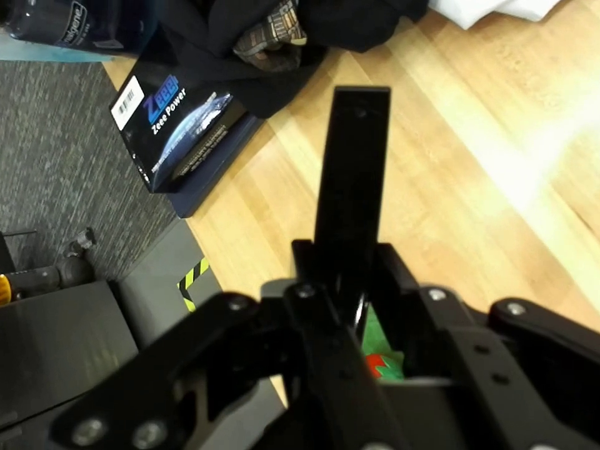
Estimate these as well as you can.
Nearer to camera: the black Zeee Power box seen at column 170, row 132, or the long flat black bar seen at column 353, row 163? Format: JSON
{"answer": "long flat black bar"}

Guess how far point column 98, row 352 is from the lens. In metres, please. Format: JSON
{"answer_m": 2.331}

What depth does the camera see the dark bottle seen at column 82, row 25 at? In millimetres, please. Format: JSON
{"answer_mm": 438}

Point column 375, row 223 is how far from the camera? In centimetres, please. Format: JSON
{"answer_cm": 15.5}

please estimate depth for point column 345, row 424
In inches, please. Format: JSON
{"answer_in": 2.9}

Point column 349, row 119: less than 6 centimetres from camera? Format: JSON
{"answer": false}

